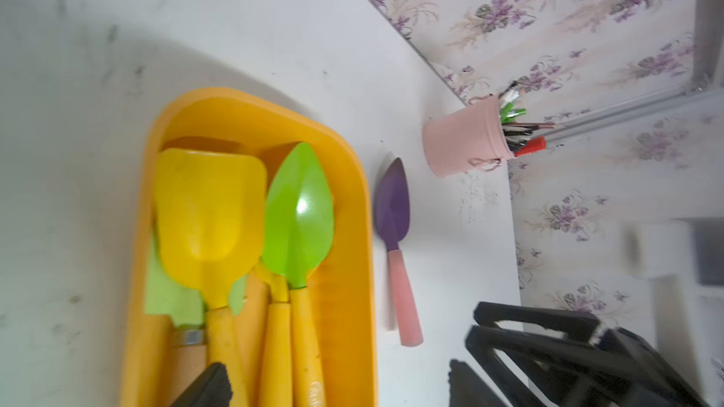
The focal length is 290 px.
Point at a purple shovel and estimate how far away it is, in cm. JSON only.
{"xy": [391, 204], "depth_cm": 37.8}
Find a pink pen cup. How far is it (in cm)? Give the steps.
Position in the image: (463, 139)
Edges: (424, 152), (501, 129)
Size in the image = sqrt((501 - 424)^2 + (152 - 129)^2) = 80 px
Real size: about 11.4 cm
Distance from the camera = focal length * real size / size in the image = 290 * 11.4 / 80 = 41.3 cm
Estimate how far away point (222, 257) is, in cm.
21.0
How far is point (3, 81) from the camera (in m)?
0.155
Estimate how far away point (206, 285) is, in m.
0.201
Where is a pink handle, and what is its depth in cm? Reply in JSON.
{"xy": [400, 283], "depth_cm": 34.7}
